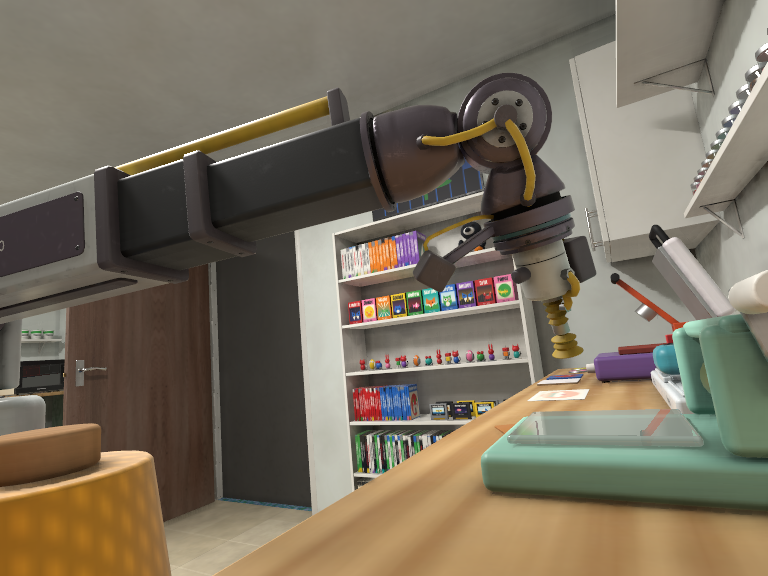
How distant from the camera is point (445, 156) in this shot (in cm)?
30.8

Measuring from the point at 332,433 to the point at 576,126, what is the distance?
7.127 feet

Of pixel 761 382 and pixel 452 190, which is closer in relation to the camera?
pixel 761 382

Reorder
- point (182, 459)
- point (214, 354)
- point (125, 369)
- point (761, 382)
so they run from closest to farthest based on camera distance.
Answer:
1. point (761, 382)
2. point (125, 369)
3. point (182, 459)
4. point (214, 354)

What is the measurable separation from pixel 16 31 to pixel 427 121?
2365 millimetres

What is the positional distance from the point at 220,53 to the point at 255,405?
2.263m

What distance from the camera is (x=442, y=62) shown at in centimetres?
219.6

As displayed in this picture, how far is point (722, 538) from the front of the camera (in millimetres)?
215

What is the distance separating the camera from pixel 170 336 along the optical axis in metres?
2.921

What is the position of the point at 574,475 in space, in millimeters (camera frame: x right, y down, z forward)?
(132, 130, 284)

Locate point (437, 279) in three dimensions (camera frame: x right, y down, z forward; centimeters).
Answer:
(4.1, -0.6, 31.2)

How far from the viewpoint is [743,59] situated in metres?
0.911

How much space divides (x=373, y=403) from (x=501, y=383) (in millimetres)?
671

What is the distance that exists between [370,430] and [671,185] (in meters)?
1.798

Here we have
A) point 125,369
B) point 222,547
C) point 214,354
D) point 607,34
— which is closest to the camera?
point 607,34

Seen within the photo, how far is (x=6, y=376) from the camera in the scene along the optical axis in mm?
530

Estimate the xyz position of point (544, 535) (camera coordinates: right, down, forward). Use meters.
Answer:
(0.093, 0.143, 0.238)

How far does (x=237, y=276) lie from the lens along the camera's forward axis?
3.264 metres

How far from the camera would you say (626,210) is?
141.7 centimetres

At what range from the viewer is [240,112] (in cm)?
245.5

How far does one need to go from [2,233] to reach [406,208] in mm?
2130

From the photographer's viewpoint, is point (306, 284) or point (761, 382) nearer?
point (761, 382)
